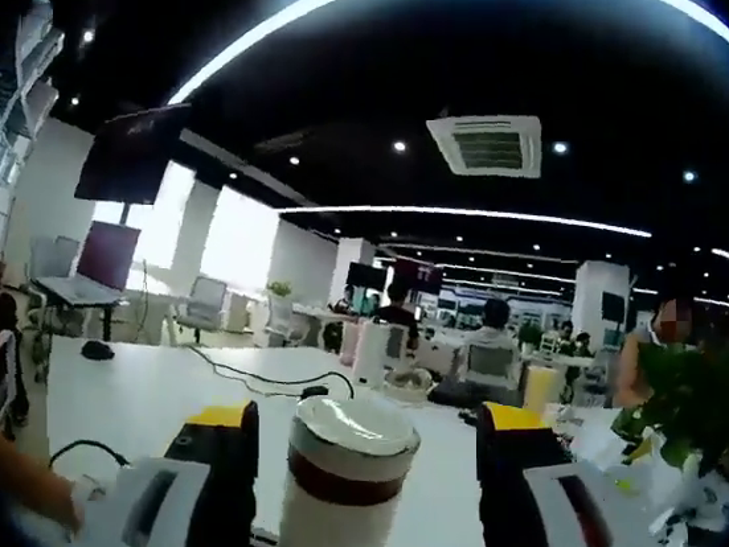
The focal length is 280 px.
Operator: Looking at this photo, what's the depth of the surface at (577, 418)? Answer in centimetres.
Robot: Looks like 44.9 centimetres.
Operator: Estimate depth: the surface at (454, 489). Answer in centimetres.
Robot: Depth: 33.1 centimetres.
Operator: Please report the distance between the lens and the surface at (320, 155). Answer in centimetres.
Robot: I'd estimate 374.8 centimetres.
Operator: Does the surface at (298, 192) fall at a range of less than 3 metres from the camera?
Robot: No.
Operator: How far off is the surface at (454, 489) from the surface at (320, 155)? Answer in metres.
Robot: They're about 4.064 metres apart.
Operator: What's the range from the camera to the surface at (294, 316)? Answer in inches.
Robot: The surface at (294, 316) sits about 144.9 inches away.
